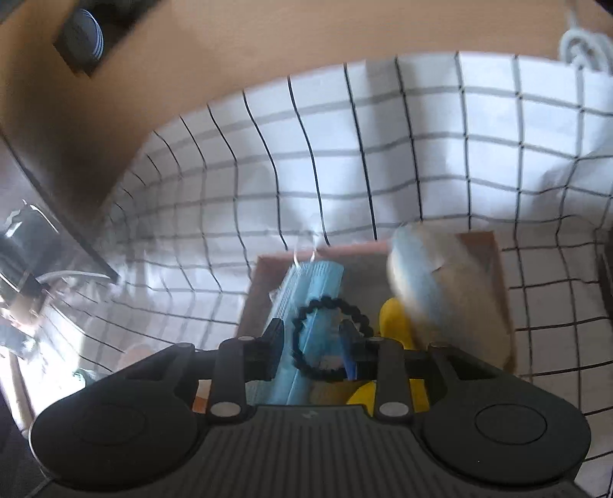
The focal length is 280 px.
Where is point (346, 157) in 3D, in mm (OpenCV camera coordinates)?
(26, -77, 216)

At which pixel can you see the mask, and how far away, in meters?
(310, 291), 0.199 meters

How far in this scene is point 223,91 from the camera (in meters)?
0.221

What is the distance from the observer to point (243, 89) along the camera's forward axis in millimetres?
216

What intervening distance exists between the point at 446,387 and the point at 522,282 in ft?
0.633

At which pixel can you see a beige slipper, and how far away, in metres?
(440,276), 0.115 metres

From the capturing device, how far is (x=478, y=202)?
0.701 feet

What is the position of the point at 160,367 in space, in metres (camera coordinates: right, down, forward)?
(-0.043, 0.031, 0.070)

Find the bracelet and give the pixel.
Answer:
(329,337)

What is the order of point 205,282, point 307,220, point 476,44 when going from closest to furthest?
point 476,44 < point 307,220 < point 205,282

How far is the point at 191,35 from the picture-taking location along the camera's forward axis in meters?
0.176

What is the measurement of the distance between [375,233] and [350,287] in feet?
0.186

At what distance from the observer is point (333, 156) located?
22.0cm

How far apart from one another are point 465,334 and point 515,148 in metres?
0.144

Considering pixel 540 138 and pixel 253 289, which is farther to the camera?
pixel 253 289

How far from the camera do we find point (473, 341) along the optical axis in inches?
4.24

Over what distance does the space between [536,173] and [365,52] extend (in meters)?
0.150

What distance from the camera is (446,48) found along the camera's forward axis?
0.145m

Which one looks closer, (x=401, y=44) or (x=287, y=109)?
(x=401, y=44)

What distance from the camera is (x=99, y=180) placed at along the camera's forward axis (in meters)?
0.363
